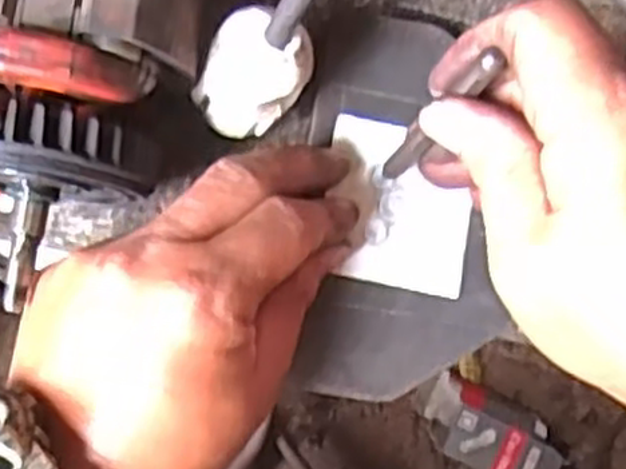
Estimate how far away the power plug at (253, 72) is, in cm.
32.6
